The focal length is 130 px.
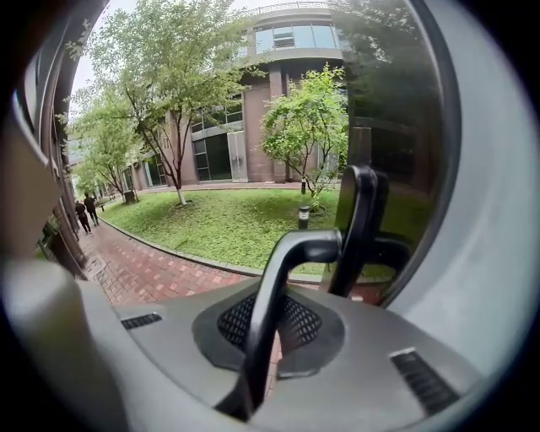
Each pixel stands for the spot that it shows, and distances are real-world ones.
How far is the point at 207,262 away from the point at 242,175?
5471 mm

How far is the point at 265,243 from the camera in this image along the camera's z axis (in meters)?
1.87

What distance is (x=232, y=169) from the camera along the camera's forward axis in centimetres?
626.4

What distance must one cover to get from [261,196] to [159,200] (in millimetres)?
4596

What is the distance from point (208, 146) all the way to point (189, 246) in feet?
20.18

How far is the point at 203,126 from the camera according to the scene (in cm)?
548.7

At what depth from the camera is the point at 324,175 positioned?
2.36m

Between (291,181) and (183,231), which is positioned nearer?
(183,231)

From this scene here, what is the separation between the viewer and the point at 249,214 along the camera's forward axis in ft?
9.19

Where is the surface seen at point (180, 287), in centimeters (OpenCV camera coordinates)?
(-105.8, 88.1, 117.3)

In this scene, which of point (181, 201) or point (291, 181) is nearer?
point (181, 201)

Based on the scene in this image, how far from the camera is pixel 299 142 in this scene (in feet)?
5.66

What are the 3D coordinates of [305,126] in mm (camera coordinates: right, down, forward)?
(518, -1307, 1688)

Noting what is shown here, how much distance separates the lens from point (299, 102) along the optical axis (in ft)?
5.03

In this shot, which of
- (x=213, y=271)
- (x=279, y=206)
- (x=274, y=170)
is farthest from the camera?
(x=274, y=170)

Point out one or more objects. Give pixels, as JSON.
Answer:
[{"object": "black curved door handle", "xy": [283, 271]}, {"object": "vertical mount", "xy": [359, 220]}]

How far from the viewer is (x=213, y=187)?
5.55 m

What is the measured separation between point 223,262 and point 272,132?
2.38 metres
